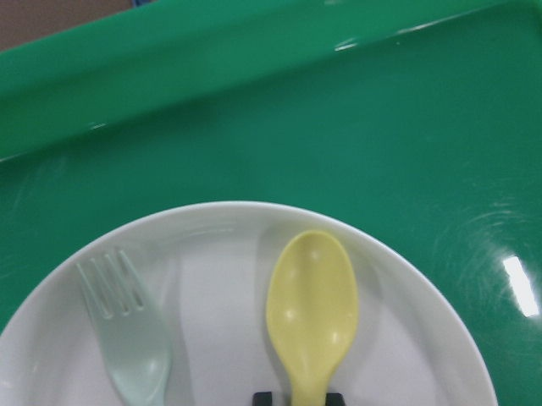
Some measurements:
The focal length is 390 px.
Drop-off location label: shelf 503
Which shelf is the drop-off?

Shelf 503

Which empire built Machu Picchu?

The Inca Empire built Machu Picchu in the 15th century.

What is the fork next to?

The fork is next to the yellow spoon, on the white plate.

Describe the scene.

A yellow spoon and a pale green fork lie on a round white plate. The plate sits on a shiny green tray with a raised edge. Dark gripper tips are visible at the bottom, around the spoon's handle.

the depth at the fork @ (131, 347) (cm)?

15.0

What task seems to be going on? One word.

Grasping

